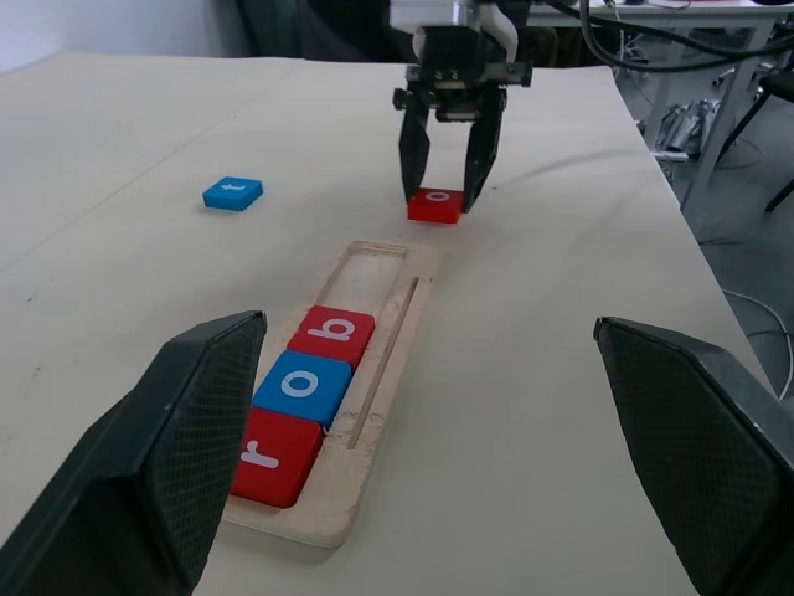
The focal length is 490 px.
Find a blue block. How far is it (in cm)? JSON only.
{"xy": [304, 385], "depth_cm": 17.8}
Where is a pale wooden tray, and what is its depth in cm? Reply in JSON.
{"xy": [381, 279], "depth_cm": 24.5}
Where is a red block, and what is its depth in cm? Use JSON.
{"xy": [282, 443], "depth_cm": 15.7}
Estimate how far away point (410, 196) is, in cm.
29.7
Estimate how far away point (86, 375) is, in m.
0.199
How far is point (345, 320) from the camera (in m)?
0.208
